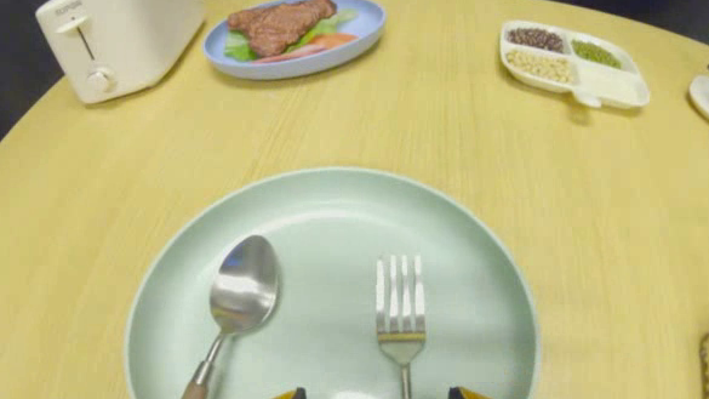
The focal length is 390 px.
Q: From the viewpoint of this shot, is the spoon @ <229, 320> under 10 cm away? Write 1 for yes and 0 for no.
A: 0
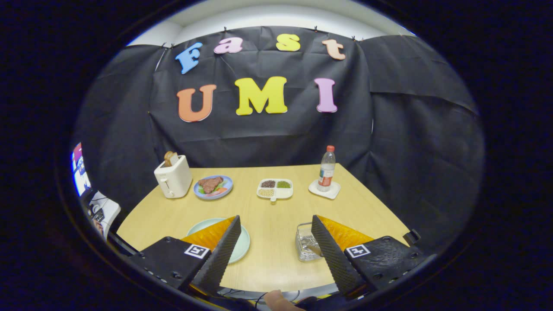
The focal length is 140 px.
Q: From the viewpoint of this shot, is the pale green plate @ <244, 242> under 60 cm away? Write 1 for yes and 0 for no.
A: 1
